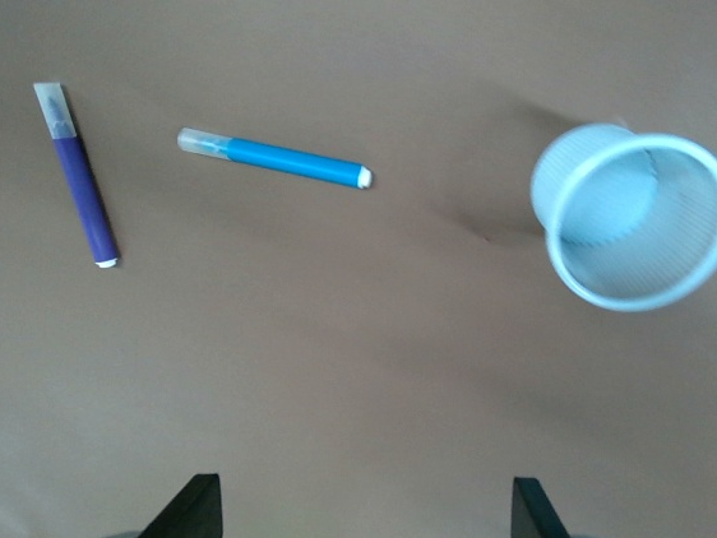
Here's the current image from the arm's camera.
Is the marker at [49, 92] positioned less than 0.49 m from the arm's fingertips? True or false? True
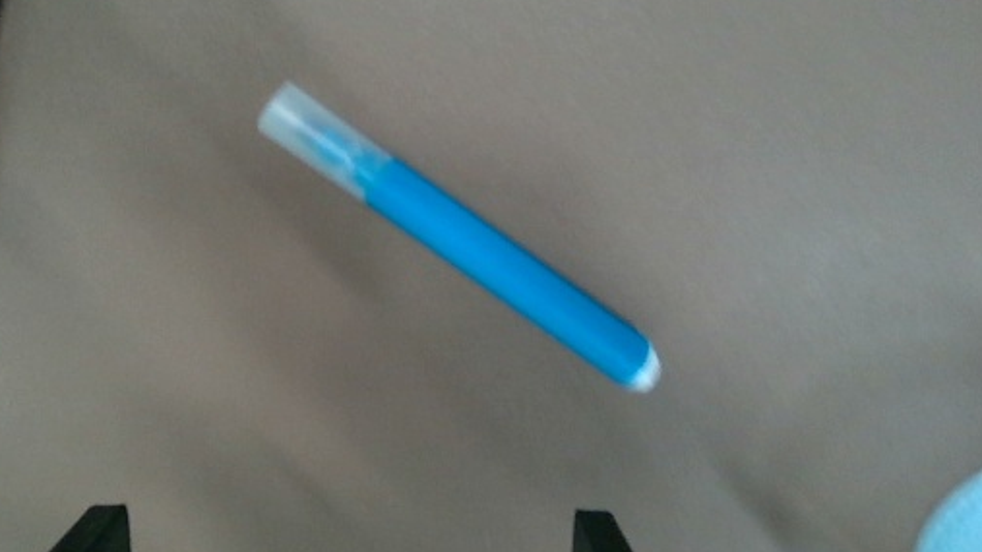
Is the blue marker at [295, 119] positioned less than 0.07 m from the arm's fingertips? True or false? False
